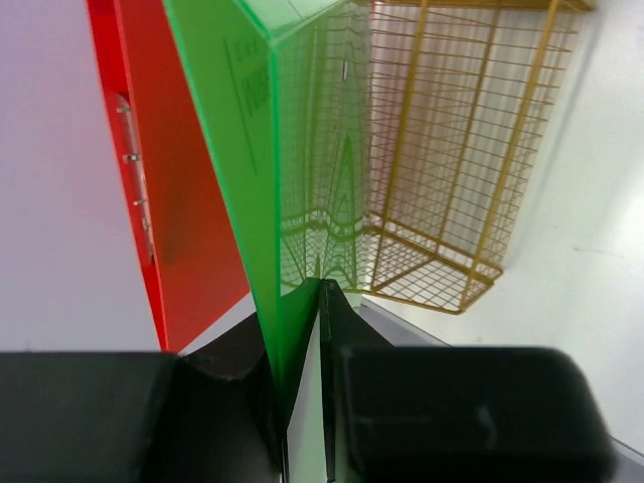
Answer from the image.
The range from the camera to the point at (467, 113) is 401 mm.
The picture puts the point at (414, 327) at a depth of 540 mm.
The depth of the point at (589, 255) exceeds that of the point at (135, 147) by 161 mm.
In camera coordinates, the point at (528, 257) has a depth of 404 mm.
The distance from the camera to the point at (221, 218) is 271 mm.
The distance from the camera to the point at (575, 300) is 386 mm.
